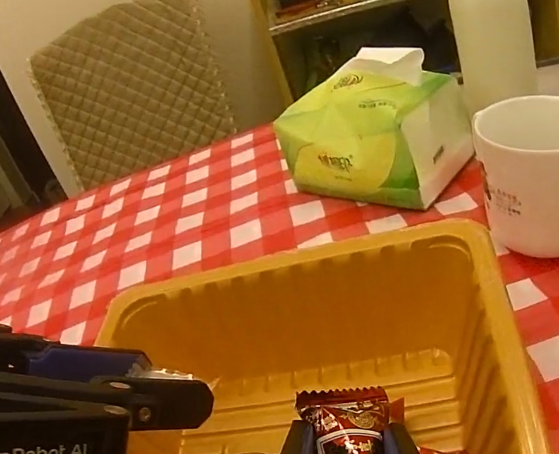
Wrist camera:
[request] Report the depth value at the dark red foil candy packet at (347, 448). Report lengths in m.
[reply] 0.120
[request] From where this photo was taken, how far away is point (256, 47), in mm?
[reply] 1338
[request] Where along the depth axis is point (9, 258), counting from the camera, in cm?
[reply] 62.2
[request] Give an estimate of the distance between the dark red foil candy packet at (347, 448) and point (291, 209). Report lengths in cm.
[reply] 34.5
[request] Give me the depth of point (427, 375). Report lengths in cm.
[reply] 26.3
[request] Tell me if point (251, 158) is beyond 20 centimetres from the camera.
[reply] yes
